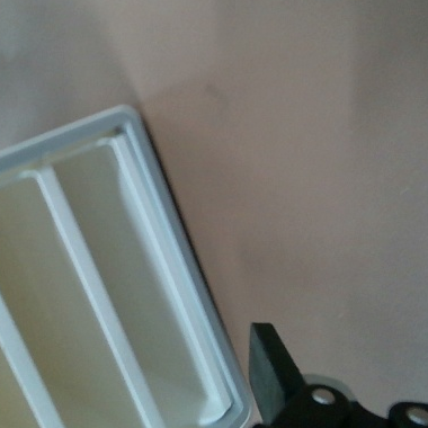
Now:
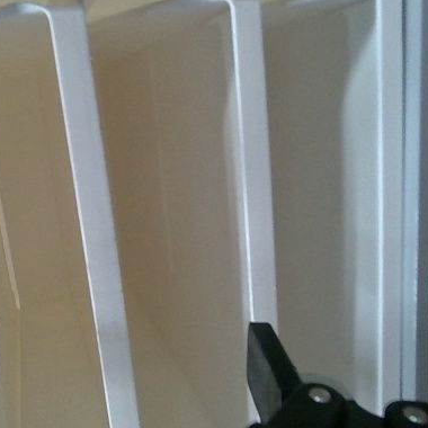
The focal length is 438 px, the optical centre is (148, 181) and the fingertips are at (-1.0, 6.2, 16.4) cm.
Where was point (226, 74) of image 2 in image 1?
[46, 209]
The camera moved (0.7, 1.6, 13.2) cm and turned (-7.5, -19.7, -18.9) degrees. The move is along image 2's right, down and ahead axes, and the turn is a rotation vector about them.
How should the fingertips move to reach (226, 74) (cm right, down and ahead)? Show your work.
Same point in image 1: (46, 209)
Lens distortion: small
With the camera's turn undone = (46, 209) rotated by (7.5, 19.7, 18.9) degrees = (202, 143)
Disparity in y = 143 - 74 = 69 px
Pixels from centre = 143 - 181 = -38 px
Depth = (focal length * move down - pixels from centre * move ahead) / disparity = (438 * 1.6 - (-38) * 13.2) / 69 = (700.8 - (-501.6)) / 69 = 1202.4 / 69 = 17.4 cm
Right of the camera = (x - centre x) * depth / focal length = (226 - 148) * 17.4 / 438 = 3.1 cm
Down from the camera = (y - centre y) * depth / focal length = (74 - 181) * 17.4 / 438 = -4.3 cm
From the fingertips = (right, down, depth) - fingertips = (3.1, -4.3, 17.4) - (-1.0, 6.2, 16.4) = (4.1, -10.5, 1.0) cm
Would the fingertips close on that exact spot? no
